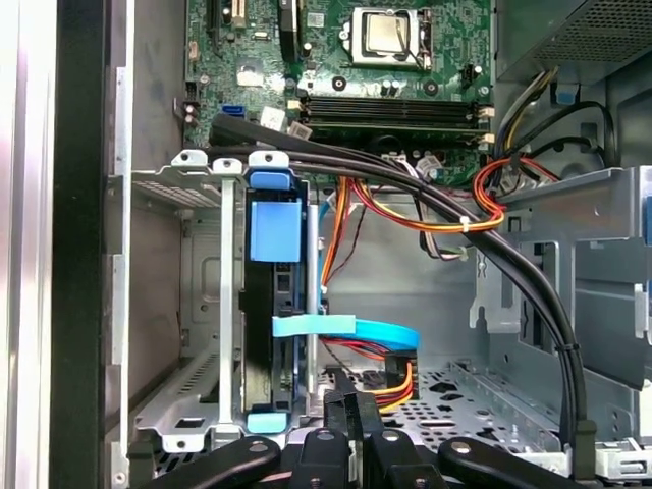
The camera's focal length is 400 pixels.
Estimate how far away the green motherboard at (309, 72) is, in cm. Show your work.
Actual size ≈ 24.5 cm
Edge pixels: (185, 72), (490, 72)
Size in the image = 490 − 185 = 305 px
Distance from the camera = focal length × actual size / size in the image = 400 × 24.5 / 305 = 32.1 cm
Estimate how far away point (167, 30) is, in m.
0.27
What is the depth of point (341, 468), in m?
0.09
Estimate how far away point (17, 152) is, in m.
0.32
